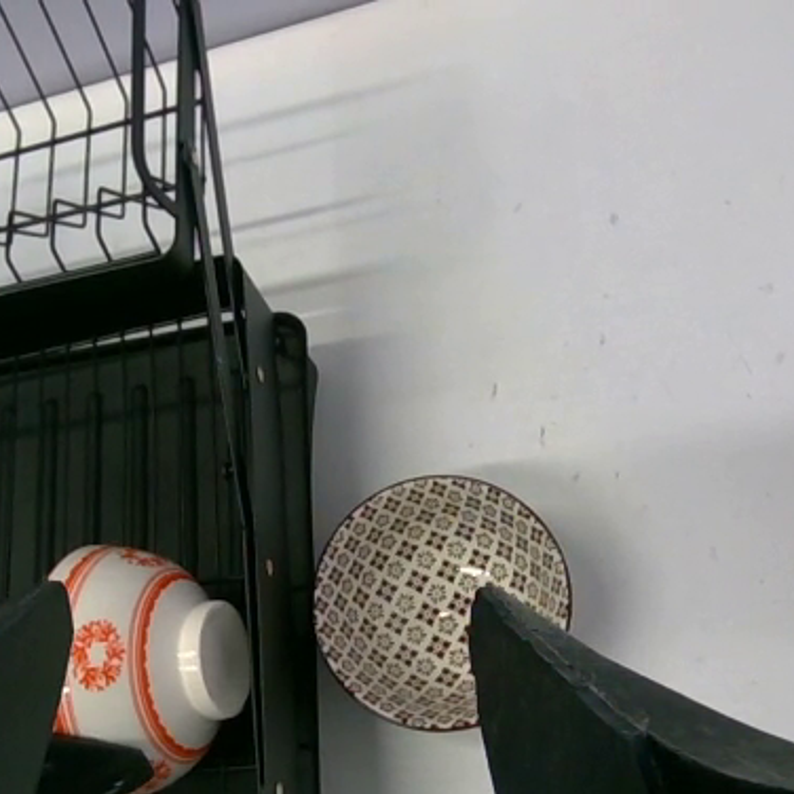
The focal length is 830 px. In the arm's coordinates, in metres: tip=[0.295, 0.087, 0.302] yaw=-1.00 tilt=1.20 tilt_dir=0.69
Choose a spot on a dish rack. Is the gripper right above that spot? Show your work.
Dish rack: pixel (26, 343)
Where the gripper would land: (471, 704)
Gap right in the picture: about -0.220 m
Gap up in the picture: about 0.194 m
Picture right, in the arm's axes = (cos(yaw), sin(yaw)) = (cos(-1.00), sin(-1.00)) = (0.540, -0.841)
Picture up, in the arm's axes = (-sin(yaw), cos(yaw)) = (0.841, 0.540)
Move = gap right * picture right + gap up * picture up = -0.220 * (0.540, -0.841) + 0.194 * (0.841, 0.540) = (0.044, 0.290) m
Target = tip + move = (0.295, 0.087) + (0.044, 0.290) = (0.339, 0.377) m
Length of the move = sqrt(0.044^2 + 0.290^2) = 0.293 m
Lined up (within 0.02 m)? 0.293 >= 0.02, so no
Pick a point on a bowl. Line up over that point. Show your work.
Bowl: pixel (161, 666)
Where the gripper would land: (471, 704)
Gap right in the picture: about -0.101 m
Gap up in the picture: about 0.008 m
Picture right, in the arm's axes = (cos(yaw), sin(yaw)) = (cos(-1.00), sin(-1.00)) = (0.540, -0.841)
Picture up, in the arm's axes = (-sin(yaw), cos(yaw)) = (0.841, 0.540)
Move = gap right * picture right + gap up * picture up = -0.101 * (0.540, -0.841) + 0.008 * (0.841, 0.540) = (-0.048, 0.089) m
Target = tip + move = (0.295, 0.087) + (-0.048, 0.089) = (0.247, 0.176) m
Length of the move = sqrt((-0.048)^2 + 0.089^2) = 0.101 m
Lined up to begin with (within 0.02 m)? 0.101 >= 0.02, so no
